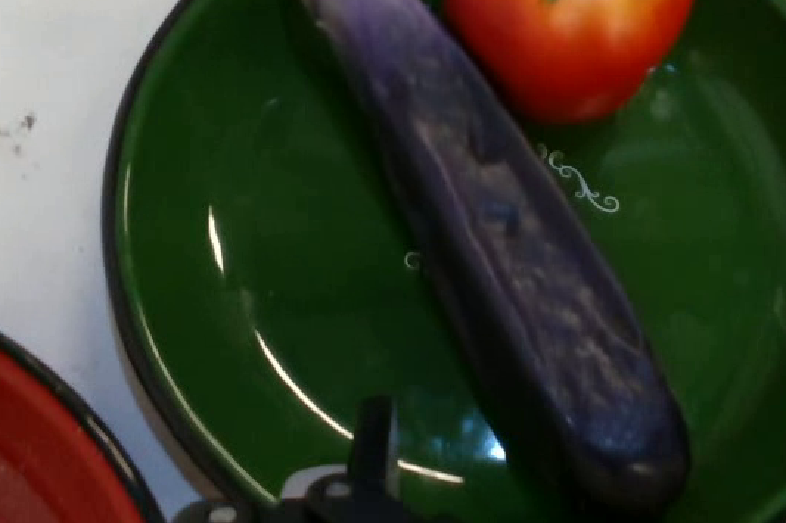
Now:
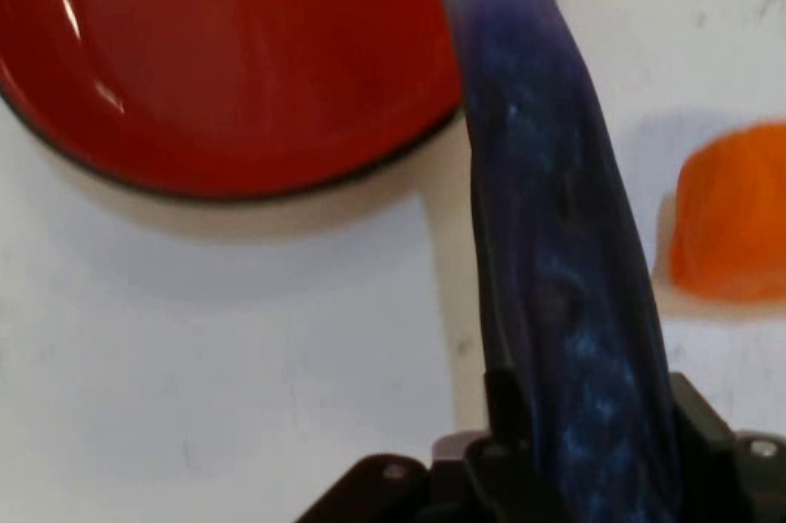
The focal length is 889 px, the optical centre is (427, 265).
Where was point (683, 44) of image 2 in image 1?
out of view
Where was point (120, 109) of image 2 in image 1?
out of view
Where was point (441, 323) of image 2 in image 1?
out of view
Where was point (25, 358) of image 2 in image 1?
out of view
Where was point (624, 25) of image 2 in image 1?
out of view
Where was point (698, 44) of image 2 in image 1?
out of view
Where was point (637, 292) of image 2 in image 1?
moved
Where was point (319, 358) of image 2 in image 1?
out of view
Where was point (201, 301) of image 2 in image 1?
out of view
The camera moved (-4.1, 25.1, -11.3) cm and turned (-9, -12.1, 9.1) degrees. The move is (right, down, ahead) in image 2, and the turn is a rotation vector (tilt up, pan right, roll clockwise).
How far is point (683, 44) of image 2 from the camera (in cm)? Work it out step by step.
Match in image 1: out of view, so can't triangulate
Estimated depth ≈ 33.8 cm
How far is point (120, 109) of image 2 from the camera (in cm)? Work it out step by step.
Match in image 1: out of view, so can't triangulate
Estimated depth ≈ 36.6 cm
